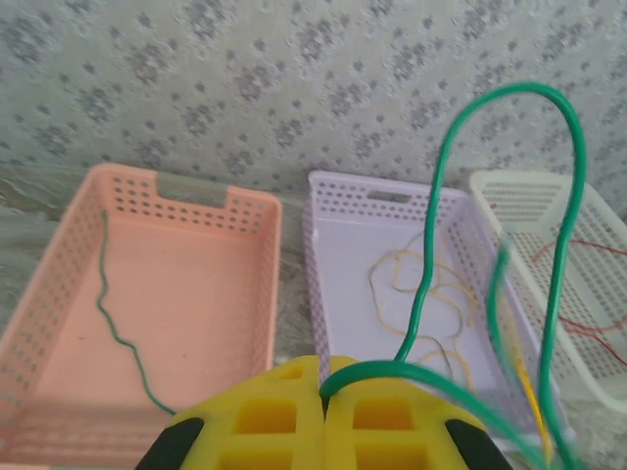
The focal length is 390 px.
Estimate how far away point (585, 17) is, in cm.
43.5
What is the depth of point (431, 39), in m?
0.434
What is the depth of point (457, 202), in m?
0.576
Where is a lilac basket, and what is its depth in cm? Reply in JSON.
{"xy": [360, 219], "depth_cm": 58.0}
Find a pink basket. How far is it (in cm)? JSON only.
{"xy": [192, 264], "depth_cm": 46.4}
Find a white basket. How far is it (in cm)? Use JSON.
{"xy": [523, 203], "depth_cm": 64.9}
